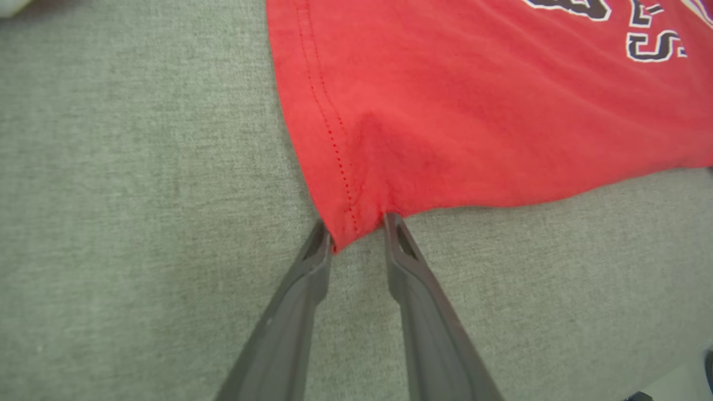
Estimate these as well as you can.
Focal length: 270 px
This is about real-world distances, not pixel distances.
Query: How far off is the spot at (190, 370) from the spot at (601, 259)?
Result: 6.9 inches
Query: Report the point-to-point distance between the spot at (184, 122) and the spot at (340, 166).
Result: 2.2 inches
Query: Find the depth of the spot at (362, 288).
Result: 3.8 inches
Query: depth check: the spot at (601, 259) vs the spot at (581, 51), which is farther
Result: the spot at (581, 51)
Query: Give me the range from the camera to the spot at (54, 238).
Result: 3.1 inches
